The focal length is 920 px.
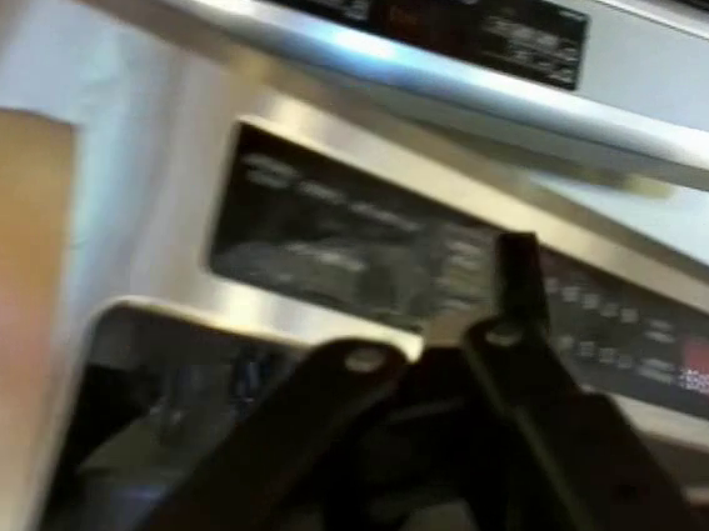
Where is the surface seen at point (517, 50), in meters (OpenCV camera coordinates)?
(0.154, -0.204, 0.849)

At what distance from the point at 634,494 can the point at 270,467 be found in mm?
38

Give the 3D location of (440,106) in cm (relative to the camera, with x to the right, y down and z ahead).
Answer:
(8.1, -14.8, 84.8)

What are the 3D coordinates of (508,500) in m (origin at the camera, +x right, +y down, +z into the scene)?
(0.018, 0.027, 0.105)

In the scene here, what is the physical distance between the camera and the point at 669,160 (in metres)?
0.887

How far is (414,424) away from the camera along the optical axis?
0.385 ft

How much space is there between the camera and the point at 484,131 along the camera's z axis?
34.93 inches

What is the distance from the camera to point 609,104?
867mm

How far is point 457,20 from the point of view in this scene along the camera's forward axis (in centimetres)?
83.8

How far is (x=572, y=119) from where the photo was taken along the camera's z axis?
0.858 m

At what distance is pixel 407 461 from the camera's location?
11.9 centimetres

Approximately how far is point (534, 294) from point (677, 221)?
95.4 centimetres

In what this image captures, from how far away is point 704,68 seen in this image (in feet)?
2.938

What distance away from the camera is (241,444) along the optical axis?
10.6 cm
